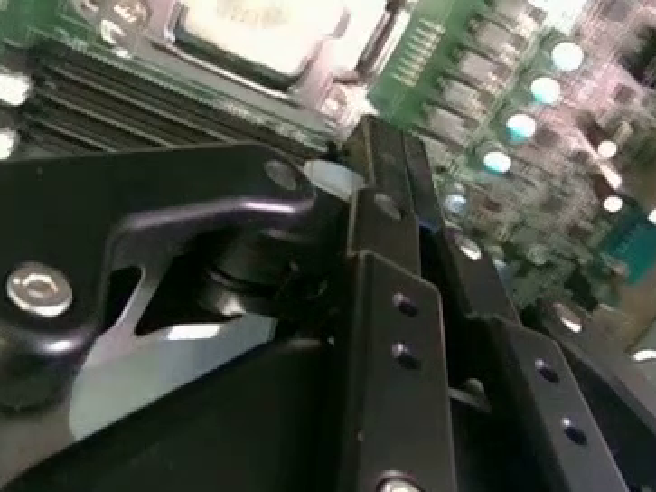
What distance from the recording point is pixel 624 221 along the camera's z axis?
0.26m

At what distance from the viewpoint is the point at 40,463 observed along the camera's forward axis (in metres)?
0.06

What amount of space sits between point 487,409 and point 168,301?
47 mm

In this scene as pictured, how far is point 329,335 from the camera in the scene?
0.09m

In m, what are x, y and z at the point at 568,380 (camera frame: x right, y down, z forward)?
(0.032, 0.018, 0.095)

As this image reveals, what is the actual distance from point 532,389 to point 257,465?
3.7cm

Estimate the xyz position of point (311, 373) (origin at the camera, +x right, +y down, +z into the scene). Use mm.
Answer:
(-2, 15, 84)

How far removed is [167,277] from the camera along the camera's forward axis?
108 mm

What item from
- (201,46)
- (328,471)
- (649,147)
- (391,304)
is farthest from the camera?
(649,147)

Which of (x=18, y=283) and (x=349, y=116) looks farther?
(x=349, y=116)

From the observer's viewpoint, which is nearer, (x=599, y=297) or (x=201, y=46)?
(x=201, y=46)

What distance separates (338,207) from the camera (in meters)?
0.12

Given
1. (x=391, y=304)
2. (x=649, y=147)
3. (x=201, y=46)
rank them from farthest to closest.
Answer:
1. (x=649, y=147)
2. (x=201, y=46)
3. (x=391, y=304)

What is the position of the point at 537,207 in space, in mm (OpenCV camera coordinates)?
(75, -14, 256)

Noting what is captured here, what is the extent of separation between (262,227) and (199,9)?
125mm

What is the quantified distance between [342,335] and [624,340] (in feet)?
0.65

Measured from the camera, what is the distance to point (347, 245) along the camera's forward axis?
0.346 ft

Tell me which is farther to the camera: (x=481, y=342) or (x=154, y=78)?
(x=154, y=78)

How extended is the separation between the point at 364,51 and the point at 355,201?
0.376ft

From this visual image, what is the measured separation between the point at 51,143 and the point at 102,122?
0.02 meters

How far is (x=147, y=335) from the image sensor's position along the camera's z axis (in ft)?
0.33

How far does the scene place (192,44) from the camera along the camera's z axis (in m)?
0.22

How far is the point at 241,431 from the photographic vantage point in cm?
7.3
